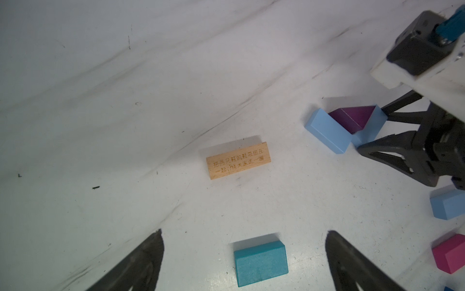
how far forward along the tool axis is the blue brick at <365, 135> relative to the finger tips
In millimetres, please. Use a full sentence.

Along the tool axis, the blue brick at <365, 135> sits beyond the tool tip by 143 millimetres.

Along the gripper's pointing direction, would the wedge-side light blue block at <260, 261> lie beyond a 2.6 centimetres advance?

yes

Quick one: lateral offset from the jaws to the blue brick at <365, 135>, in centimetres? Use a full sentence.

Measured sideways from the fingers, the position of the blue brick at <365, 135> is 17.7 centimetres right.

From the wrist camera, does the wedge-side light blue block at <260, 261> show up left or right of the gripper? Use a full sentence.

To center on the wedge-side light blue block at <260, 261>, the arm must translate right.

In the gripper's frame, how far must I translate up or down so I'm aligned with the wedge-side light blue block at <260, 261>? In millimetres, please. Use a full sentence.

For the arm to point straight at the wedge-side light blue block at <260, 261>, its up/down shift in the end effector's frame is 104 millimetres down.

